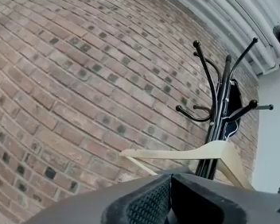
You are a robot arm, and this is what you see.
(1) What's the distance between the point at (105, 133) and the rack at (221, 103)?
Solution: 17.7 inches
(2) Is it the case that the point at (105, 133) is closer to the camera than the rack at (221, 103)? True or false?
Solution: false
(3) depth check: the point at (185, 106) vs the point at (230, 122), which is farther
Solution: the point at (185, 106)
(4) The point at (223, 95) and the point at (91, 29): which one is nearer to the camera?
Solution: the point at (223, 95)
(5) How far back from the lens is the point at (138, 44)?
Solution: 25.1 inches
